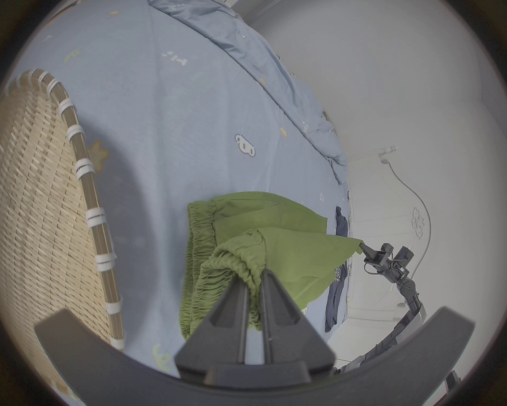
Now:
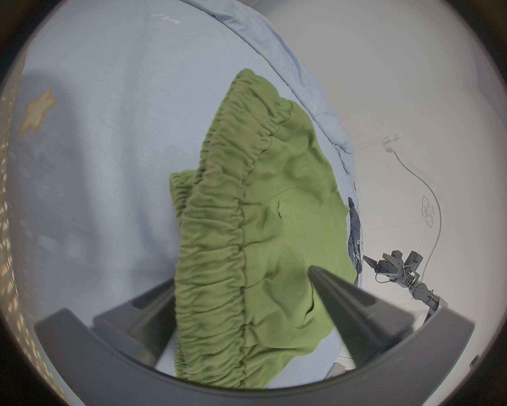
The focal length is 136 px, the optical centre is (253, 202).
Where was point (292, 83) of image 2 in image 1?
[285, 105]
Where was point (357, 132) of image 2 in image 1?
[354, 142]
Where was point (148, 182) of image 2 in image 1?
[177, 207]
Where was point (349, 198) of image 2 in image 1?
[337, 208]
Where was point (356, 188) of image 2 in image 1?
[349, 197]
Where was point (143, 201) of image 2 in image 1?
[175, 217]
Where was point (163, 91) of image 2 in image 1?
[180, 146]
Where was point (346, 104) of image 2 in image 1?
[345, 114]
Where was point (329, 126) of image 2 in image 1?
[320, 142]
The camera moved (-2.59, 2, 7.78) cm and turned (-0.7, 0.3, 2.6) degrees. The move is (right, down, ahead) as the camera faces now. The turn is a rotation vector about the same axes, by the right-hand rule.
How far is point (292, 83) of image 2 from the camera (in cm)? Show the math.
Match in image 1: (285, 105)
Lens distortion: too large to triangulate
Depth ~ 32.8 cm
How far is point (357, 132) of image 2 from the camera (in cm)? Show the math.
Match in image 1: (354, 142)
Lens distortion: too large to triangulate
Depth ~ 110.9 cm
